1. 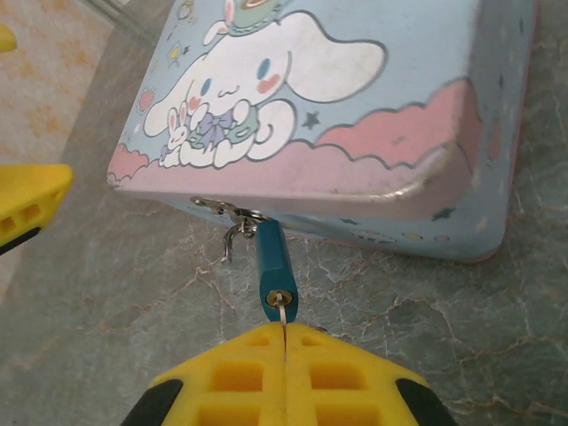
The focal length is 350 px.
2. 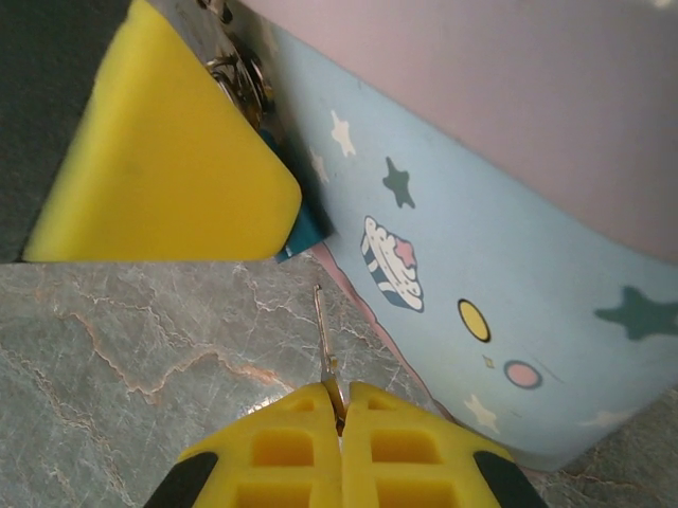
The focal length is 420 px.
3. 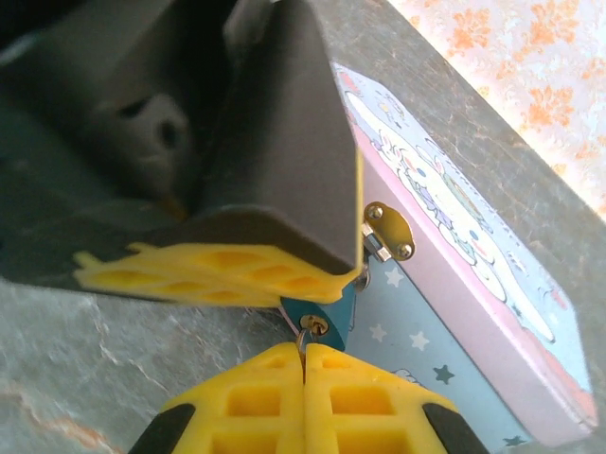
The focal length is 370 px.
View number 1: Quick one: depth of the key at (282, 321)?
about 9.5cm
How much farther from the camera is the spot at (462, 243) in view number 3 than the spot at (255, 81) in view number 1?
2.1cm
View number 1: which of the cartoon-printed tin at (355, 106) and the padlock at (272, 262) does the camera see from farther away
the padlock
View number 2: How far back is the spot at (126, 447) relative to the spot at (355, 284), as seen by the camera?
about 11.4cm
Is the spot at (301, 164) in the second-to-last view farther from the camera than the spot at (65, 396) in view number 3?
nope
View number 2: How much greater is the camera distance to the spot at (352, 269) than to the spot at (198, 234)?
about 2.5cm
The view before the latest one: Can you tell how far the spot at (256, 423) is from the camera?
about 7.3cm
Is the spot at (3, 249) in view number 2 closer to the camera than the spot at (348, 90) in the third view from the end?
yep
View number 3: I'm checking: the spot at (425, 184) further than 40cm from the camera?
nope
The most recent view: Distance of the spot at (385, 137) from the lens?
about 16.3cm
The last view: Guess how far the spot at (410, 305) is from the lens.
about 12.9cm
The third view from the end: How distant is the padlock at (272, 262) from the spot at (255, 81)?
about 6.2cm
